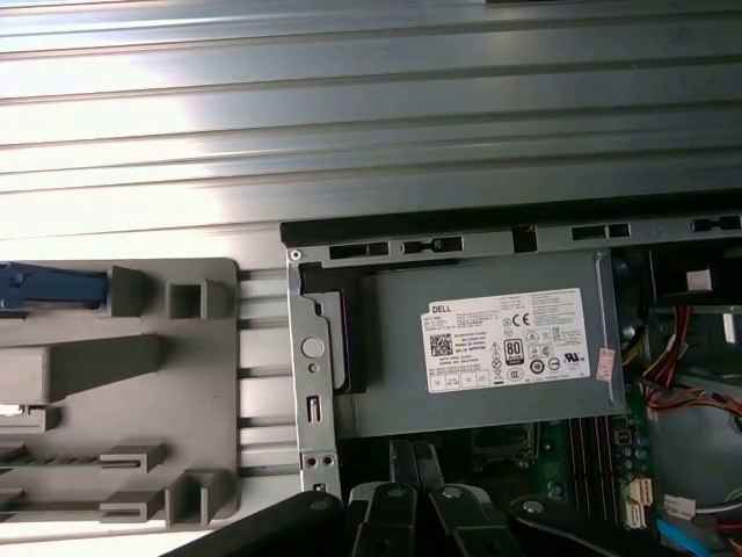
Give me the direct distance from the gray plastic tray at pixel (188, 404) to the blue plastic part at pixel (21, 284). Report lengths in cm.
15.7
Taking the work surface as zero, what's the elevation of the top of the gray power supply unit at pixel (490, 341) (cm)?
15.6
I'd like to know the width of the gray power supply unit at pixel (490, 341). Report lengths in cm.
7.7
